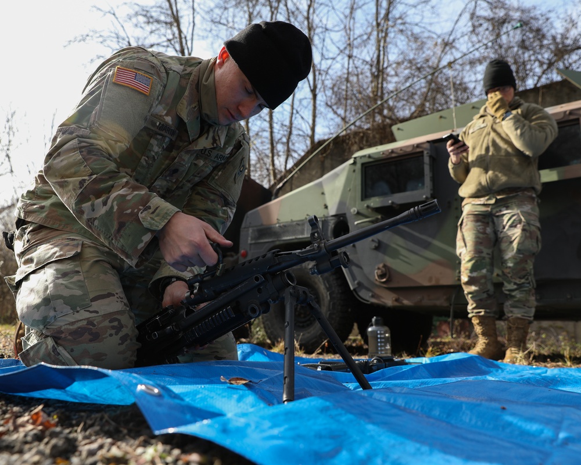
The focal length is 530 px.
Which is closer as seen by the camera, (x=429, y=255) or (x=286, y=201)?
(x=429, y=255)

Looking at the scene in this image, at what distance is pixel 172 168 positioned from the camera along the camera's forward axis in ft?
7.43

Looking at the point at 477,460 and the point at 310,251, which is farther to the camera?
the point at 310,251

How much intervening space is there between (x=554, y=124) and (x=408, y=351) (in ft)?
8.42

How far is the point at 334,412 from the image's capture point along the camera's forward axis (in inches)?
46.8

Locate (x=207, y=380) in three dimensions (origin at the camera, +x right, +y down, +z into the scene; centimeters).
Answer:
(-26, 47, 167)

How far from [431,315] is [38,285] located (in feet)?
12.9

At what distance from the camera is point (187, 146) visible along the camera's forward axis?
2242 millimetres

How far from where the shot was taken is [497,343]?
3.69 metres

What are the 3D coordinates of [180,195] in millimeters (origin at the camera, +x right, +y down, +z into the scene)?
(-509, -174, 2449)

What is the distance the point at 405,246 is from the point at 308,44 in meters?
2.43

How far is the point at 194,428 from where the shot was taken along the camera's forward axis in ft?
3.55

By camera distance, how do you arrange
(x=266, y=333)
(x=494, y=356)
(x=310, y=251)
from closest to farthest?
(x=310, y=251) < (x=494, y=356) < (x=266, y=333)

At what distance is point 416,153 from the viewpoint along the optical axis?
4258 millimetres

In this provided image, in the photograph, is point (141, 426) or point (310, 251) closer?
point (141, 426)

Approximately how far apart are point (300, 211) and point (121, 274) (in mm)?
2822

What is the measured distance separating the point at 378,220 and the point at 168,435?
11.1 ft

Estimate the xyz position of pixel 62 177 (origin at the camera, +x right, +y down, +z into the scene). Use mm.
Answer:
(-768, -185, 1774)

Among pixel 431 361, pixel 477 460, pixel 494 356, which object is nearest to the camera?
pixel 477 460

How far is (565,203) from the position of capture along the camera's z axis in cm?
365

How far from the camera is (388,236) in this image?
4363 millimetres

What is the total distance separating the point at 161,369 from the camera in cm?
175

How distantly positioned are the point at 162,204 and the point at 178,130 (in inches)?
26.0
